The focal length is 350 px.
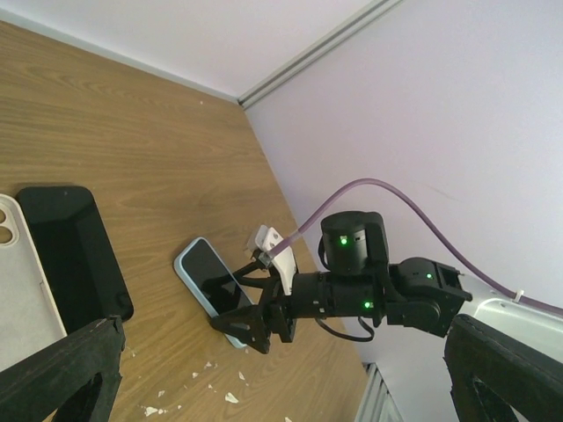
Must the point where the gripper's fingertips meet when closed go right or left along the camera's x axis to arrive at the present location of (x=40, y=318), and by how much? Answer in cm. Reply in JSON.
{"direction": "left", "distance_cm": 19.7}

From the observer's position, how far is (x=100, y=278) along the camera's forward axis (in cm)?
33.2

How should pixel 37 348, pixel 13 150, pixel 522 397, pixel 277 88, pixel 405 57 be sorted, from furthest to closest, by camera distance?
pixel 277 88, pixel 405 57, pixel 13 150, pixel 37 348, pixel 522 397

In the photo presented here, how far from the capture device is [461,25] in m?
0.681

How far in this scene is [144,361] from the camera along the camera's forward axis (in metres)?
0.342

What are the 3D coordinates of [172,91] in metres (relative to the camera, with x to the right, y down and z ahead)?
(-0.187, -0.214, 0.598)

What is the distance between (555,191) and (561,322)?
393mm

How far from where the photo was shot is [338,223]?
38.4 centimetres

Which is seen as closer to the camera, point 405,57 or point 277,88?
point 405,57

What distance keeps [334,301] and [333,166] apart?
466 millimetres

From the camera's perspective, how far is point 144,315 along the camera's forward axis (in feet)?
1.196

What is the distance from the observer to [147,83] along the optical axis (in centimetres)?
54.5

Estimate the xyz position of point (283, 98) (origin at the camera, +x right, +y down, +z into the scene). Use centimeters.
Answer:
(0.9, -28.4, 84.7)

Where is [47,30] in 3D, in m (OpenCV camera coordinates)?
(-0.292, -0.232, 0.429)

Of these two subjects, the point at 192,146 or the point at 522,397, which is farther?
the point at 192,146

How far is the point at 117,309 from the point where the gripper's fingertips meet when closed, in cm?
29.3

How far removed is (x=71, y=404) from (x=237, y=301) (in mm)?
413

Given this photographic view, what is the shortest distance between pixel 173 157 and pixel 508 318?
47.6 centimetres

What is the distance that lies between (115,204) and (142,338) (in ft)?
0.500

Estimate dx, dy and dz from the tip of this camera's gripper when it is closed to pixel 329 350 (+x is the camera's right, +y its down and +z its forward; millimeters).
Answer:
(96, 232, 579)

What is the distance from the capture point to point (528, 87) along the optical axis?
64.7cm

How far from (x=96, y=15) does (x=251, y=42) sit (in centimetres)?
29.7

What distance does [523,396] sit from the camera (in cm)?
6.5

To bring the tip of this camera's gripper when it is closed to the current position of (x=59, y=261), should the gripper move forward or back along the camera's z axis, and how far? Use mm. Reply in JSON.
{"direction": "forward", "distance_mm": 211}

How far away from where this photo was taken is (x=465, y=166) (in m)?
0.705

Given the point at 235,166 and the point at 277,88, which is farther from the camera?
the point at 277,88

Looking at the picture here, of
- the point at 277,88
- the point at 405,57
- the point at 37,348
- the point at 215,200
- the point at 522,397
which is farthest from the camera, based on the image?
the point at 277,88
